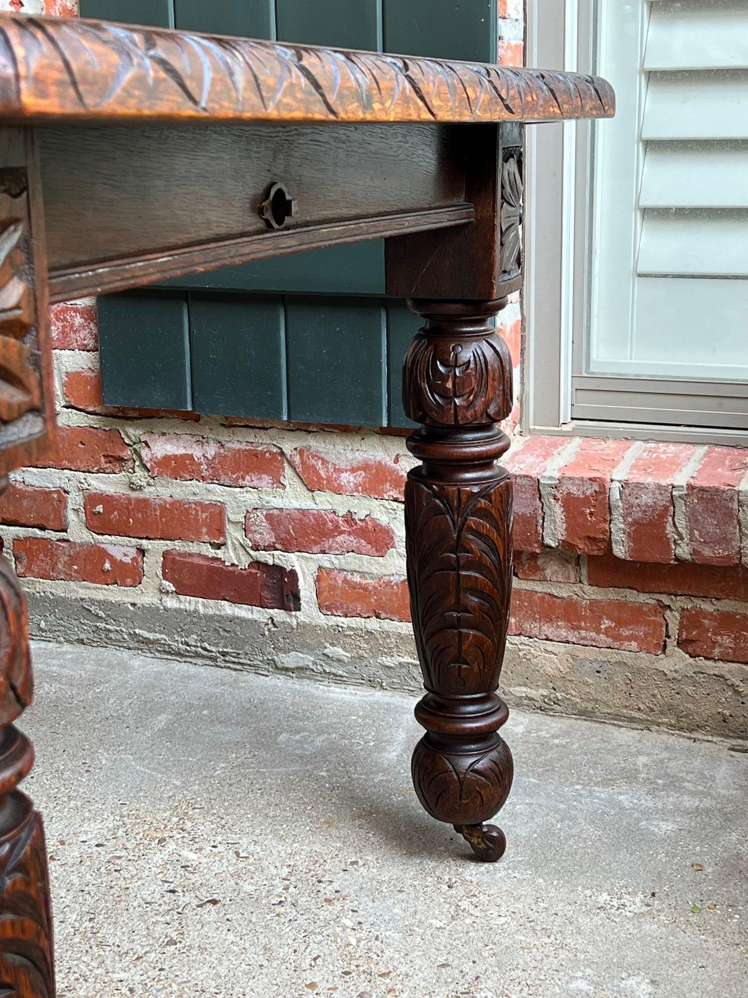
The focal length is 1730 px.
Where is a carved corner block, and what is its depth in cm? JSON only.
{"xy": [510, 207], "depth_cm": 166.8}
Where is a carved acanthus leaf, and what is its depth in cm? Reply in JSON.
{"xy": [459, 581], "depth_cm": 172.4}
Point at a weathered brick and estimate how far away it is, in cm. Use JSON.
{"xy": [587, 621], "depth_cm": 207.0}
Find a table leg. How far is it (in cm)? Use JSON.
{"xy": [459, 562], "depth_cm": 171.9}
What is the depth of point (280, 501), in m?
2.19
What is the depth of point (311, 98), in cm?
118.3
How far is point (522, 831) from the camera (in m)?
1.84
